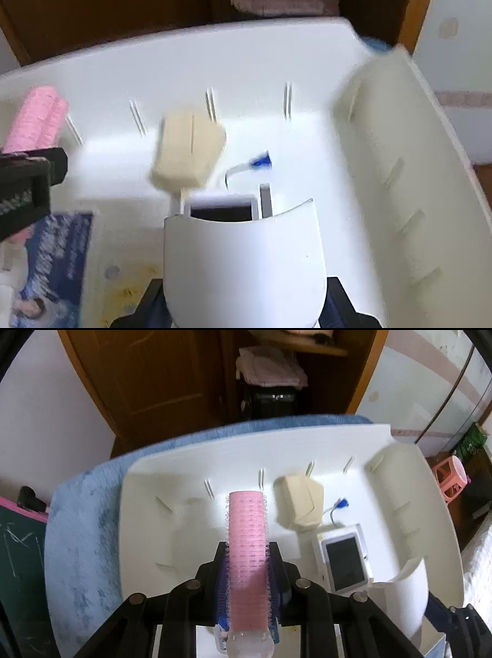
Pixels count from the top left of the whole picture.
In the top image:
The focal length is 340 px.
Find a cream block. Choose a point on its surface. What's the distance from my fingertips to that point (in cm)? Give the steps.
Where the fingertips would meet: pixel (249, 291), depth ≈ 12.9 cm
Cream block: pixel (189, 153), depth ≈ 21.8 cm
Forward = object depth - fingertip depth = 21.8 - 12.9 = 8.9 cm
Right of the fingertips ≈ -3.9 cm
Down from the fingertips ≈ -6.6 cm
Distance = √(forward² + right² + down²) = √(8.9² + (-3.9)² + (-6.6)²) = 11.7 cm
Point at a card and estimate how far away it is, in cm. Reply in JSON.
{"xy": [52, 277], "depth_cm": 16.7}
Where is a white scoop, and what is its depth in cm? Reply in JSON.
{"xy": [243, 277], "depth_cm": 9.4}
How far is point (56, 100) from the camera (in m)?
0.149
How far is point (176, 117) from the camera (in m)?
0.234
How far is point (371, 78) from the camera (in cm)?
21.7
